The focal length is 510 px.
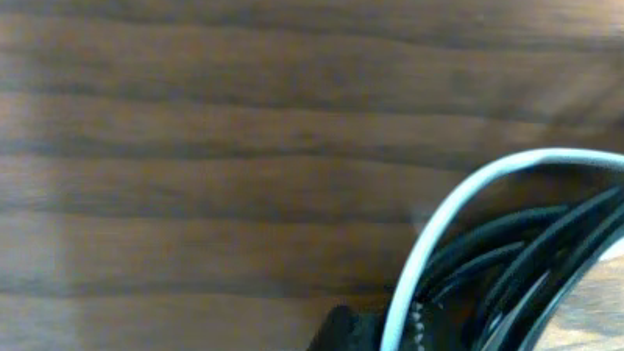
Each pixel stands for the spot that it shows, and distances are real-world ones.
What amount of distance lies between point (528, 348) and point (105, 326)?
7.5 cm

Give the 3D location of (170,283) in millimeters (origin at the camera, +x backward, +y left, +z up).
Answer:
(-96, 25, -19)

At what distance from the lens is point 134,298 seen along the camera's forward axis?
0.315 feet

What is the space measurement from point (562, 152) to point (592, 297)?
0.112 ft

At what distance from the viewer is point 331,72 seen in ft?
0.293

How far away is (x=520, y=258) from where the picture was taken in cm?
9.0

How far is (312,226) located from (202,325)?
0.089ft

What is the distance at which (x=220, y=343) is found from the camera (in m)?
0.099

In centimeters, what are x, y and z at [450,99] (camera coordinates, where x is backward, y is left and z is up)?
(-9.1, -2.6, 1.4)

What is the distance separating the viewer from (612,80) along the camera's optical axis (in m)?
0.093

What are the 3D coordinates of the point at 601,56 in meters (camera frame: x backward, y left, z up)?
(-0.091, -0.057, 0.023)

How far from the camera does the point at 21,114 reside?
3.47 inches

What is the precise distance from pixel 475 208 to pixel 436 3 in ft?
0.128

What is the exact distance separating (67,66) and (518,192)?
8.2cm

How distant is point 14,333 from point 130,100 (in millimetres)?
45

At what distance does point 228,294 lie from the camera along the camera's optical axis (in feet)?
0.318

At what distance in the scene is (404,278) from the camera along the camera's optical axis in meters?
0.085

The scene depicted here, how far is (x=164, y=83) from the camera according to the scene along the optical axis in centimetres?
8.8
